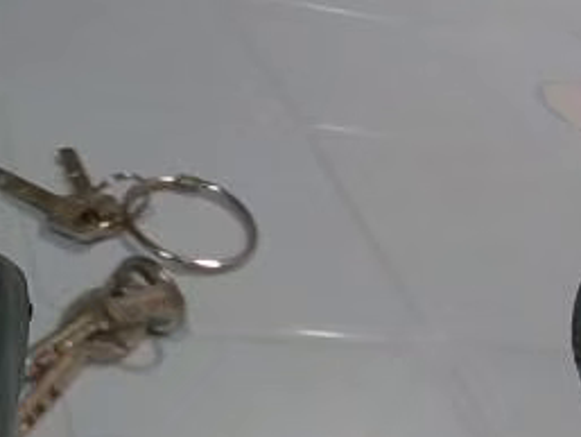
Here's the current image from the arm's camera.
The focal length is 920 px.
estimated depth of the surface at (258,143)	12.7 in
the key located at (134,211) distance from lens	10.5 in
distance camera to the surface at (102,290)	9.2 in
